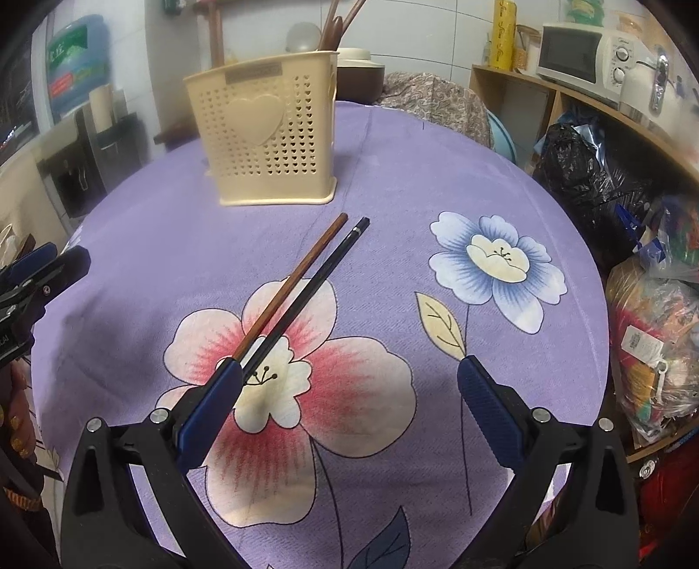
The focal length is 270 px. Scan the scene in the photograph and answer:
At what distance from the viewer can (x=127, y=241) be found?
23.8cm

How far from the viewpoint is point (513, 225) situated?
24.8 centimetres

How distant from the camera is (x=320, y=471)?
113 mm

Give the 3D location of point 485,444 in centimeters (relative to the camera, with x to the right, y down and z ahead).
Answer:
(7.7, 9.0, 11.8)

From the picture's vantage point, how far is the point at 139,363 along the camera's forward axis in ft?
0.478

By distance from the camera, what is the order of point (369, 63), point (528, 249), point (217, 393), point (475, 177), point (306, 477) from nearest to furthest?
1. point (217, 393)
2. point (306, 477)
3. point (528, 249)
4. point (475, 177)
5. point (369, 63)

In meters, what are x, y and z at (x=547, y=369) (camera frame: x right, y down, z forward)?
(0.139, 0.060, 0.144)

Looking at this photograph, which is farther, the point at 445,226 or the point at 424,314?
the point at 445,226

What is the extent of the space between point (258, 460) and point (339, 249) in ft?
0.535

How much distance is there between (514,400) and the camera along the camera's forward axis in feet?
0.239

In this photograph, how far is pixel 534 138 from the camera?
2.547 feet

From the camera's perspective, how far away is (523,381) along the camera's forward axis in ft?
0.462

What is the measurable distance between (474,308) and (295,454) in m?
0.153

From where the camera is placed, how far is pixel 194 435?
6.3cm

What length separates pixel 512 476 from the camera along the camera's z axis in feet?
0.334

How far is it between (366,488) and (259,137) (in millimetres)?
275

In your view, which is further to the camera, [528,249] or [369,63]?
[369,63]

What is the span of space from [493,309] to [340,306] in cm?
11.4

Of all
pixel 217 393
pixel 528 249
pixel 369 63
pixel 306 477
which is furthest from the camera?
pixel 369 63

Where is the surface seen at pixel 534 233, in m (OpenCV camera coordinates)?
(0.203, -0.055, 0.241)

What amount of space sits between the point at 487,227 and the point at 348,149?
0.235m

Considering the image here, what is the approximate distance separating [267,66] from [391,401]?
0.260 metres

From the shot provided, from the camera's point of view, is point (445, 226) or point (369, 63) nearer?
point (445, 226)
